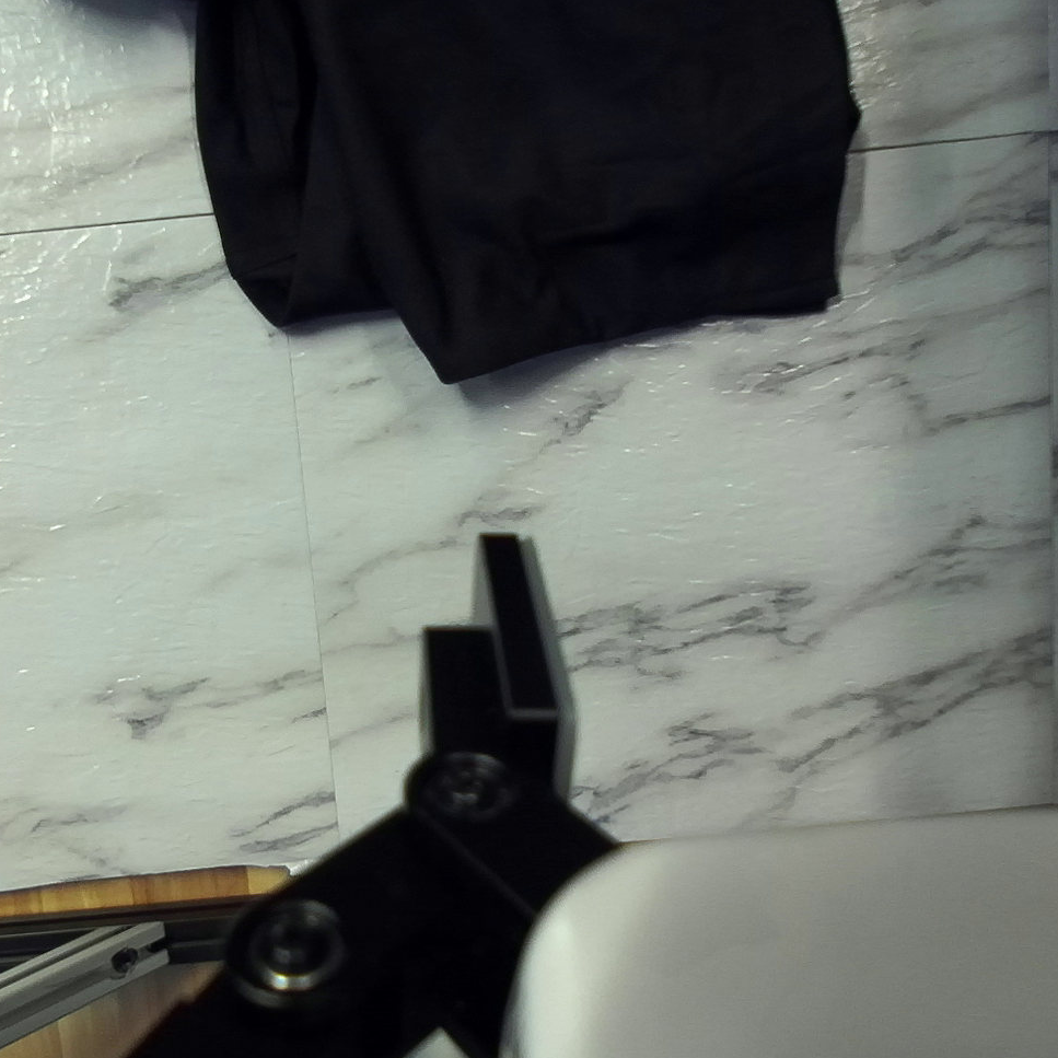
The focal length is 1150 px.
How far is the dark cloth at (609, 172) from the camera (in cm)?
44.6
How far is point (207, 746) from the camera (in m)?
0.488
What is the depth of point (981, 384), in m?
0.467
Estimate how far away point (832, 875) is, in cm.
7.6
